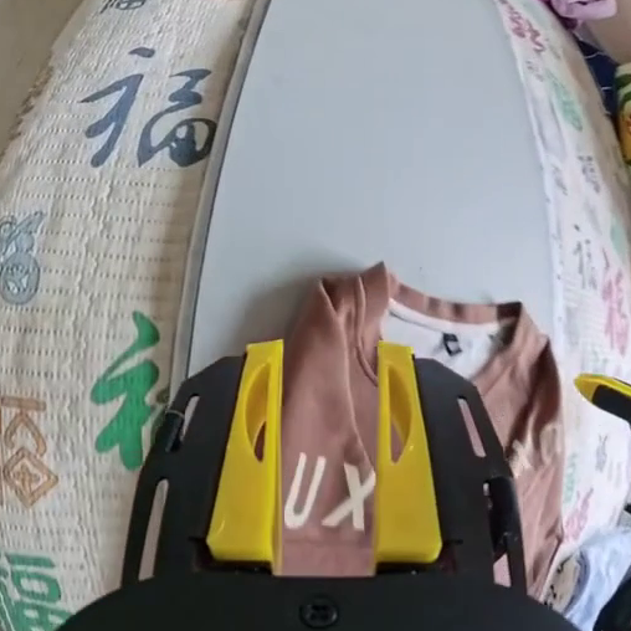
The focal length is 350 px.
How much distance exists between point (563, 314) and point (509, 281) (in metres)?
0.178

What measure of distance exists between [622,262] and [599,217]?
0.590 feet

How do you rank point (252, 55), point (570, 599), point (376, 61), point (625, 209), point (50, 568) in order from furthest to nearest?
point (625, 209), point (570, 599), point (376, 61), point (252, 55), point (50, 568)

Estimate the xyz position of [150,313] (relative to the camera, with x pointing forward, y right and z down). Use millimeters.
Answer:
(232, -116, -3)

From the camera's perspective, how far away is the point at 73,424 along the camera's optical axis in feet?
0.657

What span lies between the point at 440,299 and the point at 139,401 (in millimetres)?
272

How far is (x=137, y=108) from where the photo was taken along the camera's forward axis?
24.1 centimetres

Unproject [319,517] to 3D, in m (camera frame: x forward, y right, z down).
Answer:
(0.240, 0.002, 0.154)

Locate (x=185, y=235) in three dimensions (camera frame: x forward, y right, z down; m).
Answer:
(0.248, -0.097, -0.060)

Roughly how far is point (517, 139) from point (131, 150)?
1.742ft

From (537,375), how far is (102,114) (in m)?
0.526

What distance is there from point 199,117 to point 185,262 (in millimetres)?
130

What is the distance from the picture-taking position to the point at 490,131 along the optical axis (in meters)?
0.420

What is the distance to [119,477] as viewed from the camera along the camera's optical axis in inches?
8.16

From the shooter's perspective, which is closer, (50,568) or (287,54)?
(50,568)

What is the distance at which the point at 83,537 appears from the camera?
0.188 m

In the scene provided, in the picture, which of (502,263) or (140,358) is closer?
(140,358)

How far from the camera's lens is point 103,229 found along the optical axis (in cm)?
22.6

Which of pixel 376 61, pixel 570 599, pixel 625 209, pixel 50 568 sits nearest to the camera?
pixel 50 568

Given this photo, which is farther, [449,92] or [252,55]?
[449,92]

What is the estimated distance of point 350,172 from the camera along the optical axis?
296 mm

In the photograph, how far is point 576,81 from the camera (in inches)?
29.49

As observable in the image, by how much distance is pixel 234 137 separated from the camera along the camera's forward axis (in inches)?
9.86
